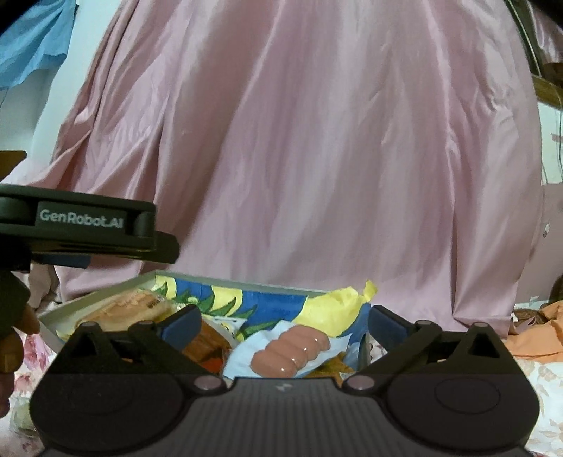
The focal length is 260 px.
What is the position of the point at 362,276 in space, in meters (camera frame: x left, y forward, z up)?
(-0.142, 0.462, -0.059)

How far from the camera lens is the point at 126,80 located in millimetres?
420

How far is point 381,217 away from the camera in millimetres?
430

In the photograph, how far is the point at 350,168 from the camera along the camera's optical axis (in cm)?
40.4

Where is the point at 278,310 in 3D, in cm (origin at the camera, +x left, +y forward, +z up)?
(1.0, 35.7, -9.3)

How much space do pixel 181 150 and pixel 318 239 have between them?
289mm

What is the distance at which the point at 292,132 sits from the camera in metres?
0.421

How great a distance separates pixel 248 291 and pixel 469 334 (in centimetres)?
33.9

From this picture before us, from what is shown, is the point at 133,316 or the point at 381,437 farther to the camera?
the point at 133,316

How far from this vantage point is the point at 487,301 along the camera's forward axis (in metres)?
0.395

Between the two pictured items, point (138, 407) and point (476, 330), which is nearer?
point (138, 407)

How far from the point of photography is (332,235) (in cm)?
44.2

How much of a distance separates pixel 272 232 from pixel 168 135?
255 mm

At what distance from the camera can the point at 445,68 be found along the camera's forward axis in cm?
39.0

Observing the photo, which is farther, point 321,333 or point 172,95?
point 172,95

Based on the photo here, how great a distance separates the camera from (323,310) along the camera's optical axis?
1.115ft

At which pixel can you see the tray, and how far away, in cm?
[106,294], 31.7 cm

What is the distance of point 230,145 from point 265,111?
0.329ft

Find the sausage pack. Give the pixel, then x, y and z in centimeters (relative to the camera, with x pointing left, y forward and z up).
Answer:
[287, 353], at (-0.2, 16.3, -7.3)
